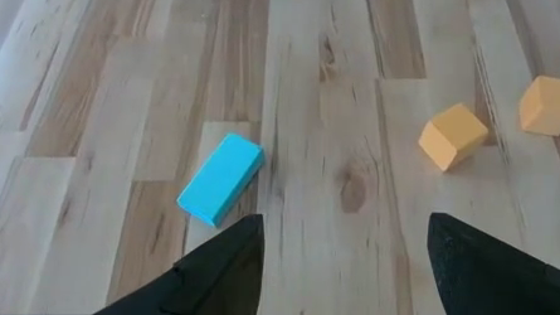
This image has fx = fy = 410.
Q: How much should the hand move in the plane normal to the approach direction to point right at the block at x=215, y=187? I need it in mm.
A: left by 75 mm, then down by 49 mm
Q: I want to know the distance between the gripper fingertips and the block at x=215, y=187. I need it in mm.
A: 172 mm
